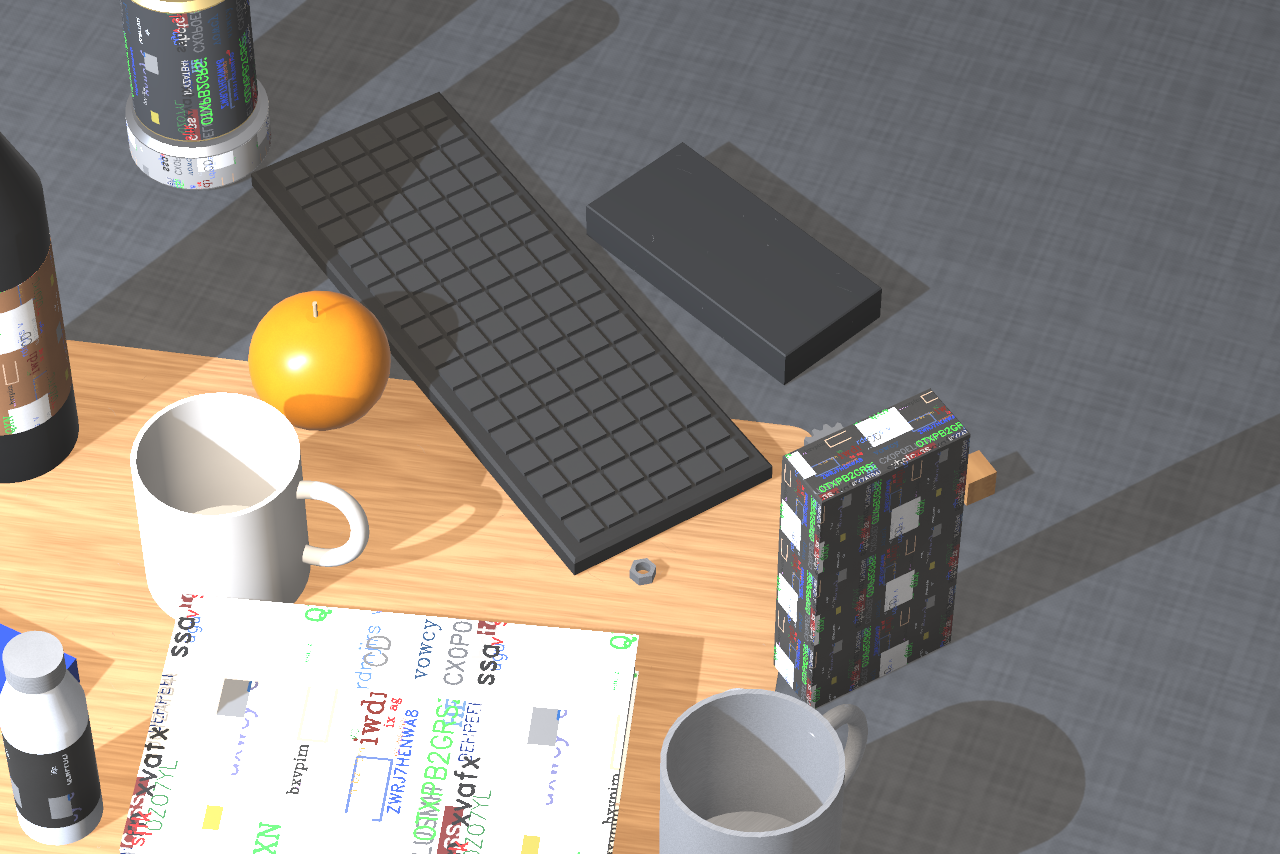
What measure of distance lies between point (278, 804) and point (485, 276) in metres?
0.399

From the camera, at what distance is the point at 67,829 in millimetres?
2052

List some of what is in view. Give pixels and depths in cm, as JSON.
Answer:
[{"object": "cube", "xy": [979, 478], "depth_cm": 220.4}, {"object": "nut", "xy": [642, 566], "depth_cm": 218.2}]

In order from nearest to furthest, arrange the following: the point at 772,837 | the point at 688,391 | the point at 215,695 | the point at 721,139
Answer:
the point at 772,837
the point at 215,695
the point at 688,391
the point at 721,139

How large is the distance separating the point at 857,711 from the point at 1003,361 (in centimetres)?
34.1

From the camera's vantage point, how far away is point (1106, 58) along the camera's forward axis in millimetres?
2457

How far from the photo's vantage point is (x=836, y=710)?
2.006 m

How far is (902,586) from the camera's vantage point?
208.5 centimetres

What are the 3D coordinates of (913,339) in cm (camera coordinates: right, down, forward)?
(15.7, -5.0, 229.9)

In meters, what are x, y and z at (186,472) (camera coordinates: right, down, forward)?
(-0.247, 0.025, 2.178)

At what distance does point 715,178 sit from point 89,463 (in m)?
0.406

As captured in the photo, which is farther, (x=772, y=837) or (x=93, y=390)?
(x=93, y=390)

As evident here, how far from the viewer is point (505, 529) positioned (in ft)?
7.227

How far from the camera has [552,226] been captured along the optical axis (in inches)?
92.10

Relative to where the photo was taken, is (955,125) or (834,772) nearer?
(834,772)

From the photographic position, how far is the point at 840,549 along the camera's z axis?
2030mm

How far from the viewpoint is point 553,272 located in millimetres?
2310

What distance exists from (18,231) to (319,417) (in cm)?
21.4
